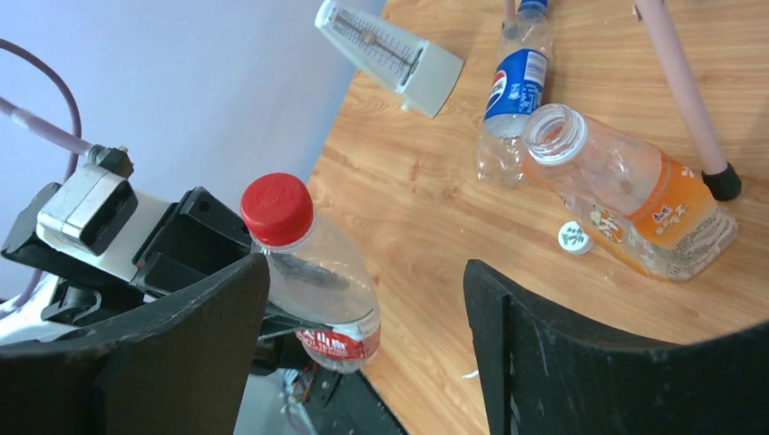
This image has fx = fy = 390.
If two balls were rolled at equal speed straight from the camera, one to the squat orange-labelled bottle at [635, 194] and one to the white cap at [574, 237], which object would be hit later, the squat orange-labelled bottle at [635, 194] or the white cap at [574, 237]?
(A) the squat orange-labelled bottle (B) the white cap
(B) the white cap
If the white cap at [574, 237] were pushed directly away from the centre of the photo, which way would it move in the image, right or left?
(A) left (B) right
(B) right
